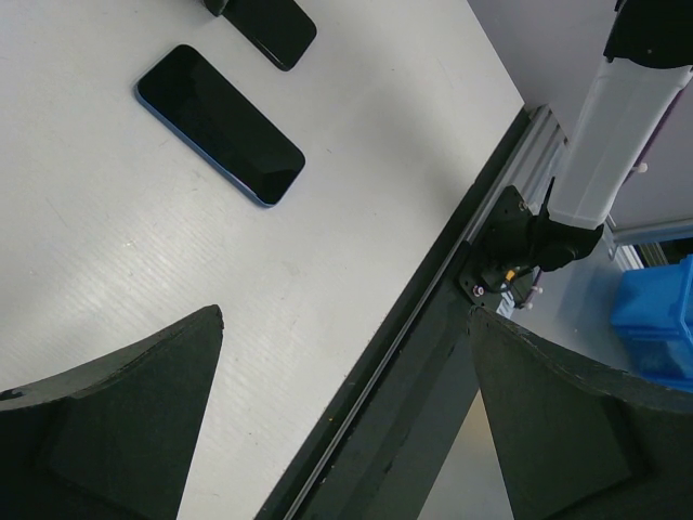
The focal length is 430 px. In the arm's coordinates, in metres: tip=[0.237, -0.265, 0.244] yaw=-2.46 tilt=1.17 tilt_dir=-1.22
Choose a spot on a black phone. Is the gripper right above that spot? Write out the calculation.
Black phone: at (277, 26)
Spot straight below the gripper: (170, 329)
Error right in the picture ≈ 0.075 m
Error up in the picture ≈ 0.294 m
Picture right, in the arm's axes = (cos(yaw), sin(yaw)) = (cos(-2.46), sin(-2.46)) = (-0.777, -0.630)
Picture up, in the arm's axes = (-sin(yaw), cos(yaw)) = (0.630, -0.777)
Move = error right × picture right + error up × picture up = 0.075 × (-0.777, -0.630) + 0.294 × (0.630, -0.777) = (0.127, -0.276) m
New position = tip + move = (0.237, -0.265) + (0.127, -0.276) = (0.364, -0.541) m
Length of the move = √(0.127² + (-0.276)²) = 0.304 m
Lined up (within 0.02 m)? 0.304 ≥ 0.02, so no
